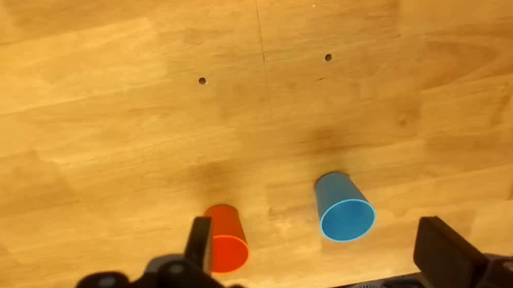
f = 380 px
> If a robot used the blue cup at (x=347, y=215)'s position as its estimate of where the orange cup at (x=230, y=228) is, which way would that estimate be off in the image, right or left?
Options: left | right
right
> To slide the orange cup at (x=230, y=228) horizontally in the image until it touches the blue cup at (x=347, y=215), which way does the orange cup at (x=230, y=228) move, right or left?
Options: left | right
right
